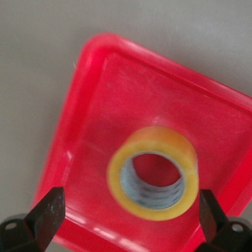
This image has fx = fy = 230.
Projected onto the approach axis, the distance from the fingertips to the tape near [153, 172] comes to 16 cm.
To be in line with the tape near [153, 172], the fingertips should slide 2 cm right.
